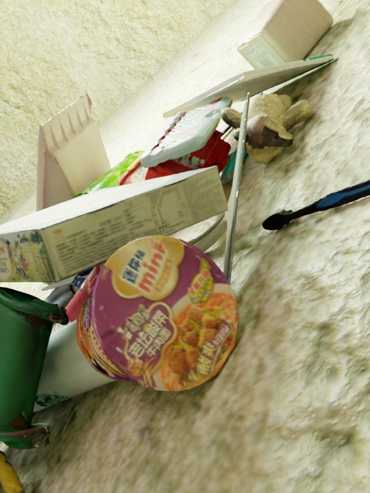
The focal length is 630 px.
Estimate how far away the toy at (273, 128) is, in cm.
73.4
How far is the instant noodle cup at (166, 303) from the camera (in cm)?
48.3
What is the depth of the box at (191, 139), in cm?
75.9
